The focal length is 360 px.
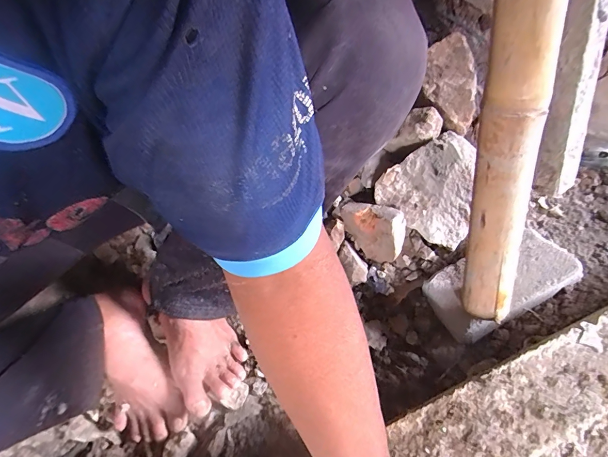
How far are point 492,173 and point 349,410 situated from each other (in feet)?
0.852

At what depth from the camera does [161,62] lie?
132mm

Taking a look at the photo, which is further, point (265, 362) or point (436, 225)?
point (436, 225)

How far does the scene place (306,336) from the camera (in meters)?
0.246

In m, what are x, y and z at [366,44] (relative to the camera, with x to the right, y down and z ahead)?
(0.037, -0.107, 0.208)

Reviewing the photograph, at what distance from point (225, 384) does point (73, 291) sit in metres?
0.292

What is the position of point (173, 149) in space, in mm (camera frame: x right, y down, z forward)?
(-60, -36, 163)

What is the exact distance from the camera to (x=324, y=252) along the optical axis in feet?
0.814

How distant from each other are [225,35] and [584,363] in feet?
1.482

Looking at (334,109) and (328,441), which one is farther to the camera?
(328,441)

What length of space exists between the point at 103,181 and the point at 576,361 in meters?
0.474

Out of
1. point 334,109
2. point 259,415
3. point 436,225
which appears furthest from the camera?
point 436,225

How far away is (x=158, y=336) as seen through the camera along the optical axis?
518 millimetres

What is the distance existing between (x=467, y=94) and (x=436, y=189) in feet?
0.647

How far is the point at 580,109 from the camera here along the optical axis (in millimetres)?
323

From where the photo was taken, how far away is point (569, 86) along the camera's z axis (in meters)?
0.321

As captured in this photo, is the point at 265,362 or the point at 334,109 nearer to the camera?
the point at 334,109

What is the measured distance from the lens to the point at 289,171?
194mm

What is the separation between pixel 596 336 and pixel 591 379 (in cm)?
4.5

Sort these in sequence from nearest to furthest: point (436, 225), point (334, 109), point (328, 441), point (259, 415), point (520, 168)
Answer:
point (334, 109), point (328, 441), point (520, 168), point (259, 415), point (436, 225)

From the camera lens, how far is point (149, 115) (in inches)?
5.86

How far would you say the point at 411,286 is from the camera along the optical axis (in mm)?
552

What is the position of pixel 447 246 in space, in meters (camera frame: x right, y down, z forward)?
(0.218, 0.028, 0.540)
